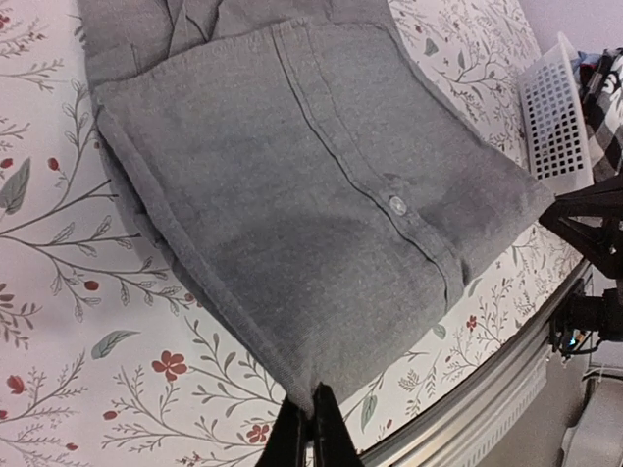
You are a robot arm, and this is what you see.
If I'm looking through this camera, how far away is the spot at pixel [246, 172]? Maybe 6.8in.
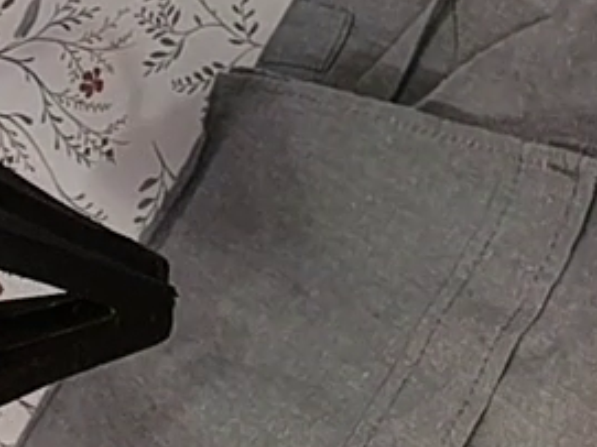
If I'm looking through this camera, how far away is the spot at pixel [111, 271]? Maybe 7.2in.
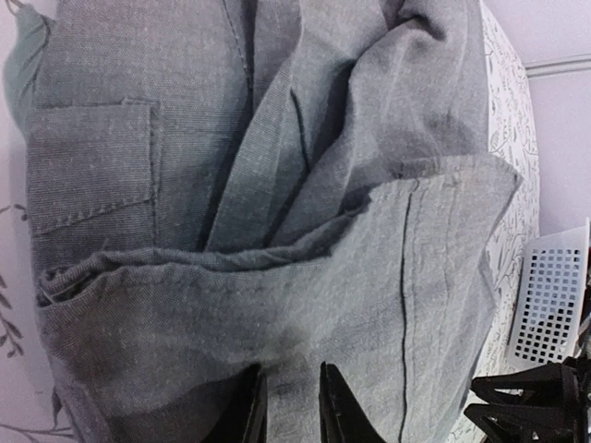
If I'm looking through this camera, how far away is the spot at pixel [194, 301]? Maybe 2.9in.
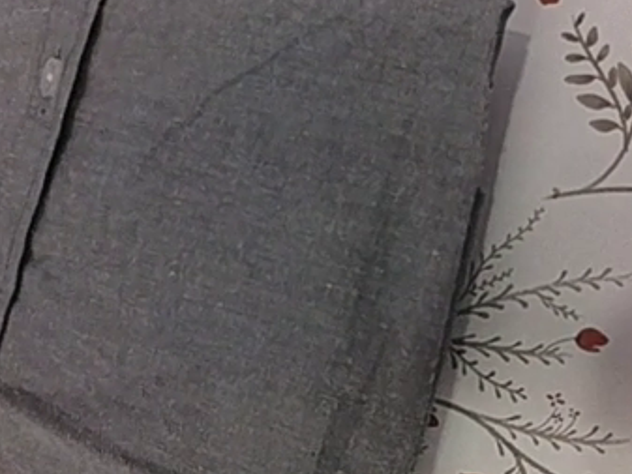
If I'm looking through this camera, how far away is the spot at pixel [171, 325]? Maybe 6.0in.
